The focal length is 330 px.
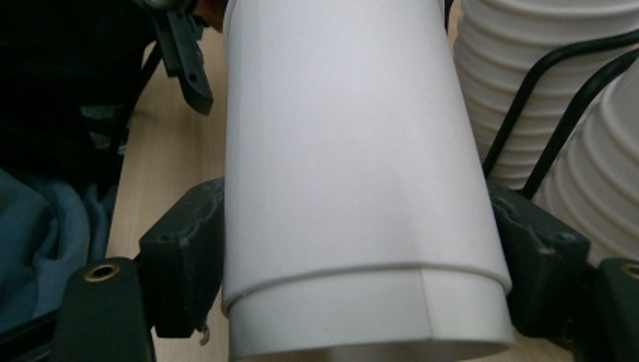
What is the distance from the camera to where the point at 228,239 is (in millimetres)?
76

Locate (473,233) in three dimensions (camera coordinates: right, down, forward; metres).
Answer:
(0.032, 0.011, 0.067)

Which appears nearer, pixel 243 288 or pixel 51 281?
pixel 243 288

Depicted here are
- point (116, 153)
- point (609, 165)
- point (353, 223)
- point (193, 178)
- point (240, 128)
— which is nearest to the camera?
point (353, 223)

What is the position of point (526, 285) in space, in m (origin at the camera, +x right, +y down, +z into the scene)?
(0.045, 0.023, 0.070)

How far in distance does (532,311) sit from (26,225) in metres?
0.314

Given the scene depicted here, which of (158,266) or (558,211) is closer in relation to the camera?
(158,266)

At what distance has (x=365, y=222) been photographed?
6.1cm

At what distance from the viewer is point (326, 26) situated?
0.256ft

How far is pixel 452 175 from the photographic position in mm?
70

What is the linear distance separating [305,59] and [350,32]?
0.013 meters

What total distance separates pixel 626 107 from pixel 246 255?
145 millimetres

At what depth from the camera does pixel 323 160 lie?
0.220 ft

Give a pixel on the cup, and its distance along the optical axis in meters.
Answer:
(339, 136), 0.068 meters

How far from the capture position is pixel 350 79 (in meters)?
0.073

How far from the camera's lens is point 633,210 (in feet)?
0.398

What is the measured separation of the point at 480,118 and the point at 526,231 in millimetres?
155

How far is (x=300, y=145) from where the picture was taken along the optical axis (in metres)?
0.069
